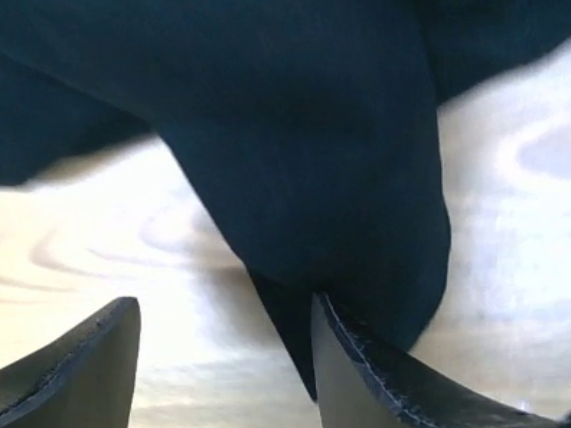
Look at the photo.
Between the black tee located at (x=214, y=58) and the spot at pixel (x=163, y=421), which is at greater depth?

The spot at pixel (x=163, y=421).

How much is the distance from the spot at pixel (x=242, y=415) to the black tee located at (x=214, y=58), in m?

About 0.11 m apart.

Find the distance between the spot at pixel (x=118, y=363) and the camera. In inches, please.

Its depth is about 5 in.

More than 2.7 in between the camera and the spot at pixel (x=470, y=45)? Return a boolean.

True

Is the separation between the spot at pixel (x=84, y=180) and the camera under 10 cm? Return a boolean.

False

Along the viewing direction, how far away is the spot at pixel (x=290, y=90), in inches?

Roughly 5 in.

